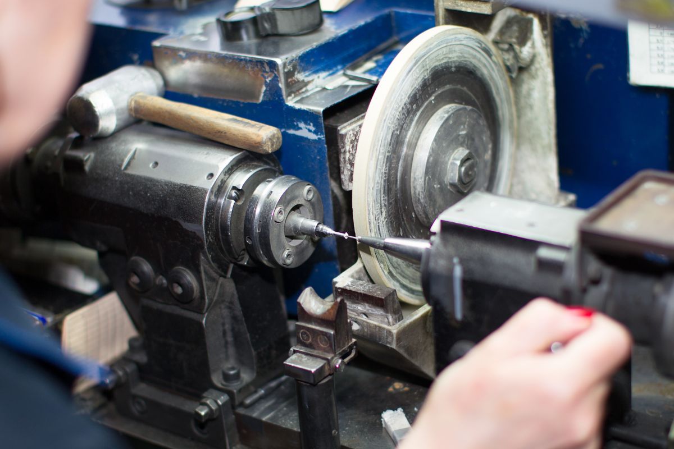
- The hammer vs the metal shaft at x=399, y=246: is the first one nearer the camera? (yes/no)
- No
- distance camera the bolt at x=462, y=170
- 1.4 m
- distance from camera to the spot at x=660, y=289?
- 1.0 m
- The spot at x=652, y=335 vs the spot at x=656, y=38, which is nearer the lens?
- The spot at x=652, y=335
- depth of the spot at x=160, y=157
- 1.4 m
- How far do you reckon the metal shaft at x=399, y=246 is from the bolt at x=462, y=170?
- 0.2 m
